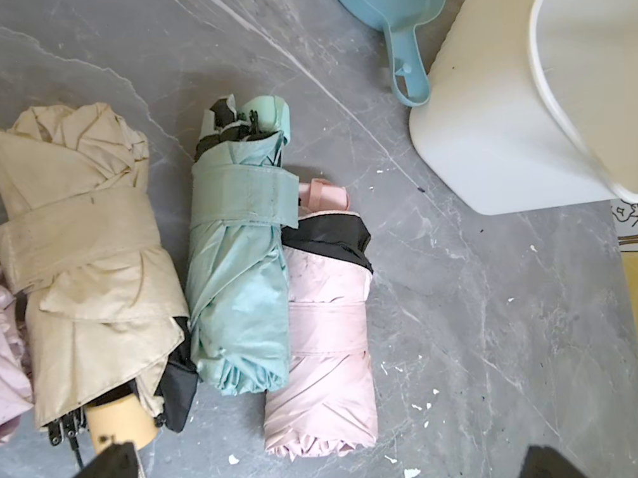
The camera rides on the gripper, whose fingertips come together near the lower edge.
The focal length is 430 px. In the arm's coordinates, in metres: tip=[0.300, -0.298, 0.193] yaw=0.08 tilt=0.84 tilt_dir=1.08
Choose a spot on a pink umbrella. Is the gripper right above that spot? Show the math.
Pink umbrella: pixel (322, 419)
Where the gripper would land: (182, 393)
Offset right in the image ≈ 0.082 m
Offset up in the image ≈ -0.020 m
Image right, in the arm's axes = (cos(yaw), sin(yaw)) = (cos(0.08), sin(0.08)) = (0.997, 0.080)
Image up, in the arm's axes = (-sin(yaw), cos(yaw)) = (-0.080, 0.997)
Move = offset right * image right + offset up * image up = 0.082 * (0.997, 0.080) + (-0.020) * (-0.080, 0.997) = (0.083, -0.013) m
Target = tip + move = (0.300, -0.298) + (0.083, -0.013) = (0.383, -0.311) m
Distance to move = sqrt(0.083^2 + (-0.013)^2) = 0.084 m
Lined up (within 0.02 m)? 0.084 >= 0.02, so no
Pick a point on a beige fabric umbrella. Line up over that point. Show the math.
Beige fabric umbrella: pixel (76, 242)
Where the gripper would land: (182, 393)
Offset right in the image ≈ -0.051 m
Offset up in the image ≈ 0.065 m
Image right, in the arm's axes = (cos(yaw), sin(yaw)) = (cos(0.08), sin(0.08)) = (0.997, 0.080)
Image up, in the arm's axes = (-sin(yaw), cos(yaw)) = (-0.080, 0.997)
Move = offset right * image right + offset up * image up = -0.051 * (0.997, 0.080) + 0.065 * (-0.080, 0.997) = (-0.056, 0.061) m
Target = tip + move = (0.300, -0.298) + (-0.056, 0.061) = (0.244, -0.237) m
Distance to move = sqrt((-0.056)^2 + 0.061^2) = 0.083 m
Lined up already (within 0.02 m)? 0.083 >= 0.02, so no
